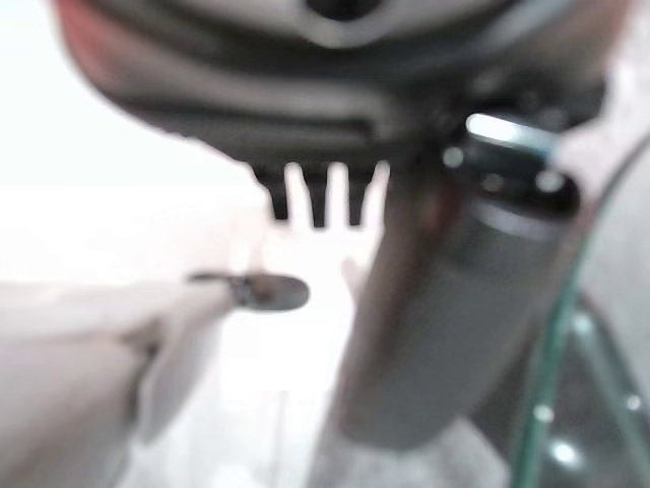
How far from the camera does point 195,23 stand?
4.0cm

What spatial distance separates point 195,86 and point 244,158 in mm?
20

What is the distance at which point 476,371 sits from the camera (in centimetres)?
7.5

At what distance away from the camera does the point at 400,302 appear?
2.76 inches

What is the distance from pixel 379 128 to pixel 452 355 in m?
0.05

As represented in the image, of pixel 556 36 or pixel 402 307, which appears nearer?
pixel 556 36

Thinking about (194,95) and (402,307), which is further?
(402,307)

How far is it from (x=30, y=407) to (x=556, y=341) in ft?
0.66

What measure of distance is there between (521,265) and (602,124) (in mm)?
617

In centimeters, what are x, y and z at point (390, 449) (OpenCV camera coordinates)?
(1.8, 6.8, 11.0)

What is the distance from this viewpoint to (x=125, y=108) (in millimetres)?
51

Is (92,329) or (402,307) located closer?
(402,307)

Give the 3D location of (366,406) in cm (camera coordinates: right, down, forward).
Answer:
(0.8, 4.7, 9.7)

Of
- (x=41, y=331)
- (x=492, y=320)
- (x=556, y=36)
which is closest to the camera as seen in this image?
(x=556, y=36)

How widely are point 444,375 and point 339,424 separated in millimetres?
49

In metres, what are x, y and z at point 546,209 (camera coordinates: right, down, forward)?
(0.035, -0.008, 0.051)

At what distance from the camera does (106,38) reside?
4.1 centimetres

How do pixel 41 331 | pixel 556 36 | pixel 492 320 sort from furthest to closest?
pixel 41 331, pixel 492 320, pixel 556 36

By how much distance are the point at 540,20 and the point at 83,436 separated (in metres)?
0.17

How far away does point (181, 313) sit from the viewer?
0.691 ft

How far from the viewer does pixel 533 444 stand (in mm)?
120

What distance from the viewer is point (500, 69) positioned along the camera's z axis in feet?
0.14

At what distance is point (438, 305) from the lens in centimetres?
6.4
